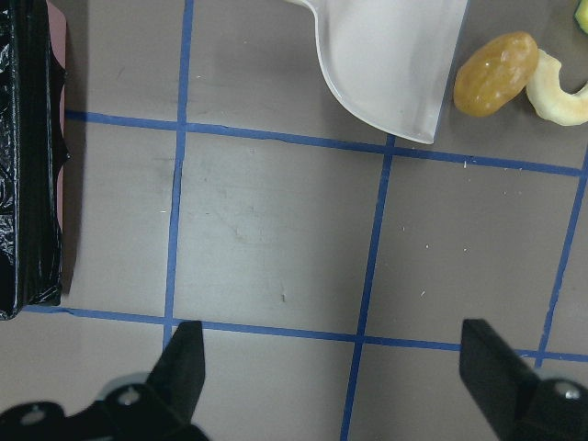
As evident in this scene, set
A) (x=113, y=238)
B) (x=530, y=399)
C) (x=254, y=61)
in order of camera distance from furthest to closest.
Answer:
(x=113, y=238), (x=254, y=61), (x=530, y=399)

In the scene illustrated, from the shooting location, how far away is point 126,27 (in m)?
0.459

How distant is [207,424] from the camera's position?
0.555 meters

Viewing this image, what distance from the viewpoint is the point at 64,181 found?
488mm

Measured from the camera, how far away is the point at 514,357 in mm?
116

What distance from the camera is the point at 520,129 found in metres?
0.499

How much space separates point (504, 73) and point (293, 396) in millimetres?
448

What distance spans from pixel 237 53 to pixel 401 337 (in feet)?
1.283

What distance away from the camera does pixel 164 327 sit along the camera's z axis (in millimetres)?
527

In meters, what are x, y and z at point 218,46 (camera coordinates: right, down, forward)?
(-0.090, -0.188, 0.466)

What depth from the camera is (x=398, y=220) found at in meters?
0.513

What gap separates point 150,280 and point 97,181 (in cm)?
13.0

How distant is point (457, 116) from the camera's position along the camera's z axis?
493 mm

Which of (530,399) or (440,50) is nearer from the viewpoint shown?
(530,399)

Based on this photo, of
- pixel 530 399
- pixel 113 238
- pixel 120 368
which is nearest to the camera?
pixel 530 399

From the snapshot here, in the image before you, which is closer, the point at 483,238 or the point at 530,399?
the point at 530,399

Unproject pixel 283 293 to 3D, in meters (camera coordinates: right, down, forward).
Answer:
(-0.022, 0.091, 0.525)

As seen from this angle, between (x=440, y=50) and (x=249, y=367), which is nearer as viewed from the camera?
(x=440, y=50)

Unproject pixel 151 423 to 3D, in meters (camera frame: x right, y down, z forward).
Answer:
(-0.032, 0.044, 0.092)

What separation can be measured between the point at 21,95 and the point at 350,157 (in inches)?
12.89

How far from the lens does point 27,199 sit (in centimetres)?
40.0

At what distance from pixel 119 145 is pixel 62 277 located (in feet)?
0.544

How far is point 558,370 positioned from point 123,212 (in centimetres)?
58.5
